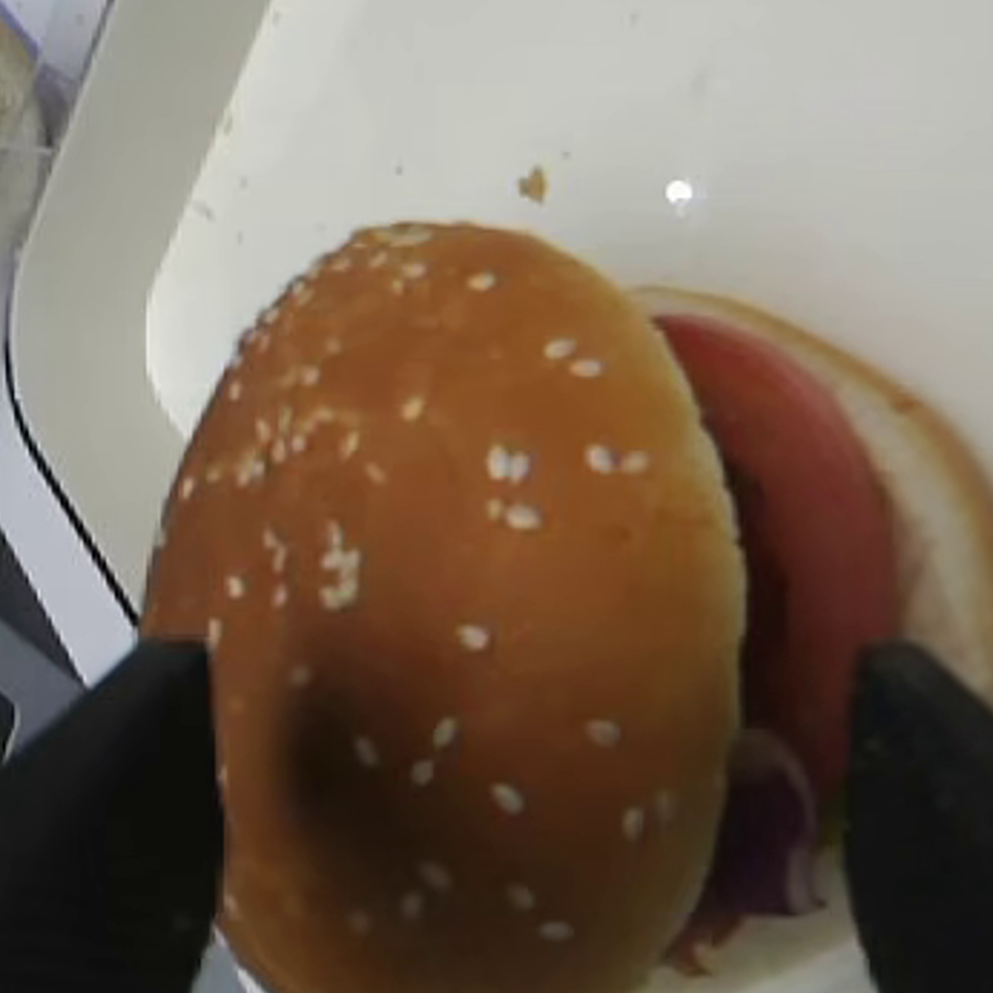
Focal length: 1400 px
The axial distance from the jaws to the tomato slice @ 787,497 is 1.4 in.
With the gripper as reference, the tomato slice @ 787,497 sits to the right.
